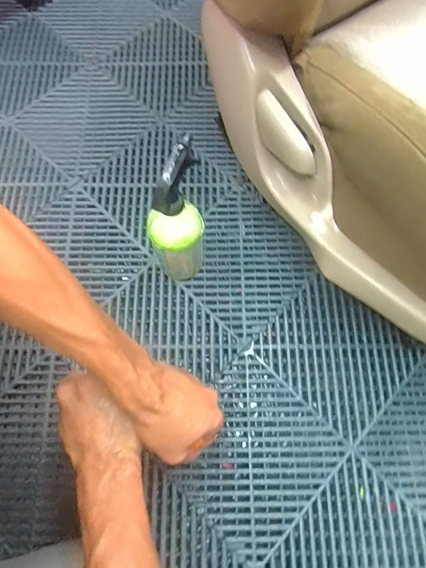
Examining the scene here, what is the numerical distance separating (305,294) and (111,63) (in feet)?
1.94

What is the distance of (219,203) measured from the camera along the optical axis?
634 millimetres

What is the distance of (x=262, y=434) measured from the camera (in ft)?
1.70

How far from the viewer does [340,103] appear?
0.40 m

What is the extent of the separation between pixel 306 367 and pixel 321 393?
42 mm

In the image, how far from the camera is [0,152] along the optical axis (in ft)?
2.20

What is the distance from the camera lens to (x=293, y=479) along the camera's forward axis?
497 millimetres

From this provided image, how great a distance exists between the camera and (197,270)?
586 millimetres

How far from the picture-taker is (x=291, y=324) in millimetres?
566

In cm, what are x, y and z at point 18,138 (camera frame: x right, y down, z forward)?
(-35.4, -26.4, 67.9)

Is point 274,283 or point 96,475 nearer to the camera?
point 96,475

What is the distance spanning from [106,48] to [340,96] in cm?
57.5

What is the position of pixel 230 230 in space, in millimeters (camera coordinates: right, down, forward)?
(28, -88, 618)

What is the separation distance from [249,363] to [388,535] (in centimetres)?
27.6

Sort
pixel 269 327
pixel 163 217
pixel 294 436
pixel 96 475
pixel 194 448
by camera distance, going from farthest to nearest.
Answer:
pixel 269 327
pixel 294 436
pixel 163 217
pixel 194 448
pixel 96 475

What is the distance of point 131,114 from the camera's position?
27.43 inches

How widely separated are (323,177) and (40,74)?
0.62 meters

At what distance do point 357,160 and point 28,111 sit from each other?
2.013ft

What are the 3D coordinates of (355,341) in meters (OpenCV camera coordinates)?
(0.214, 0.087, 0.559)

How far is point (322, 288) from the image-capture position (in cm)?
58.3

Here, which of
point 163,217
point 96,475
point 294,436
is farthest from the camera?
point 294,436

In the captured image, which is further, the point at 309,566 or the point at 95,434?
the point at 309,566

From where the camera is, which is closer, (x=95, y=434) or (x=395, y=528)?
(x=95, y=434)
